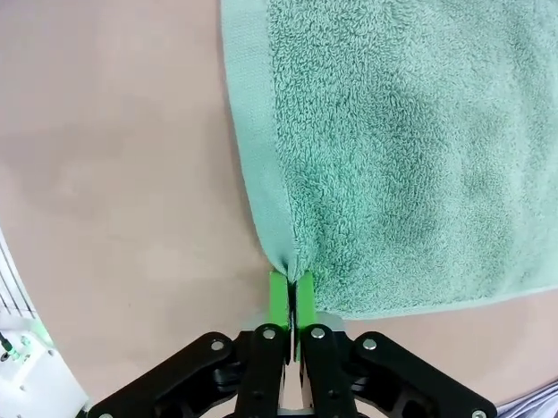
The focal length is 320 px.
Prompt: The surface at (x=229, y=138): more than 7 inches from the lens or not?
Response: No.

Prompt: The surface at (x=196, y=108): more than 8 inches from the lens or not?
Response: No.

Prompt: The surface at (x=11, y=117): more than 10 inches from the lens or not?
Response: No.

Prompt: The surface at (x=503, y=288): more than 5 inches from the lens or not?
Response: Yes.

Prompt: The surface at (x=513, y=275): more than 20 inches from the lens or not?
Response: No.

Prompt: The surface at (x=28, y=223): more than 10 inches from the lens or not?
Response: No.

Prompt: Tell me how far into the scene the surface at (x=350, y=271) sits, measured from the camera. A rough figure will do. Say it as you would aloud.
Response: Six inches.

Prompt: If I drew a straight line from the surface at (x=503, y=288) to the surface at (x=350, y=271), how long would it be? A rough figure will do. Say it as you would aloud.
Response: Four inches.

